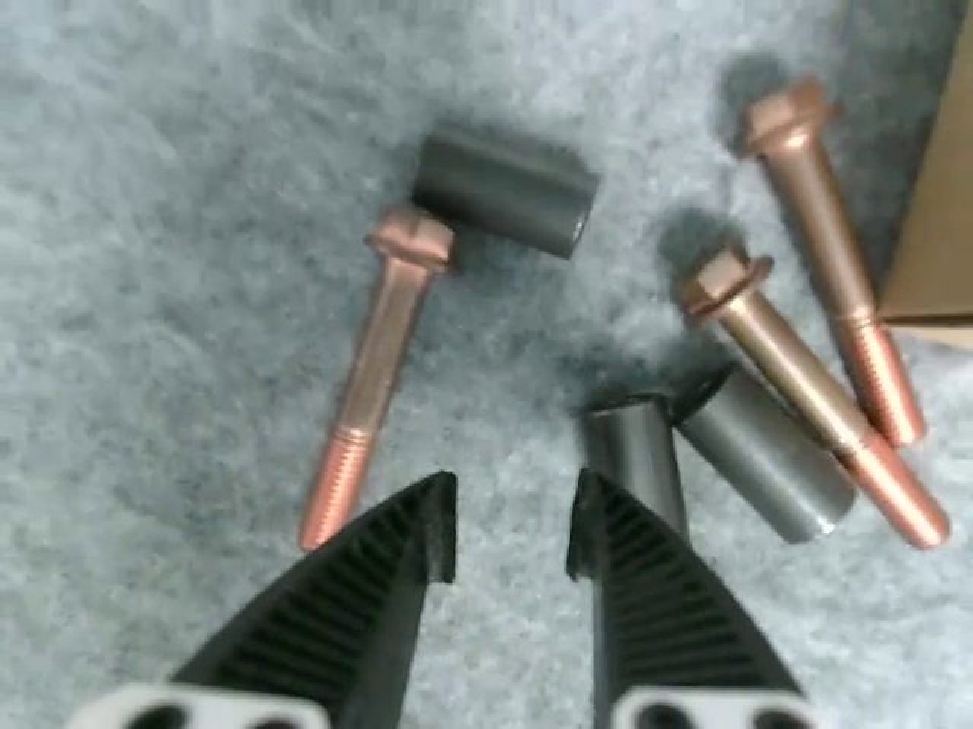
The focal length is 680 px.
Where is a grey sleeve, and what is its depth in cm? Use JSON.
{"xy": [768, 457], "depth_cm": 12.9}
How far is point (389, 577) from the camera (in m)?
0.099
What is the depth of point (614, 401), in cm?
14.4
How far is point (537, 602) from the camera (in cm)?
14.7
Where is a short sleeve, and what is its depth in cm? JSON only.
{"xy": [637, 457], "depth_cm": 13.2}
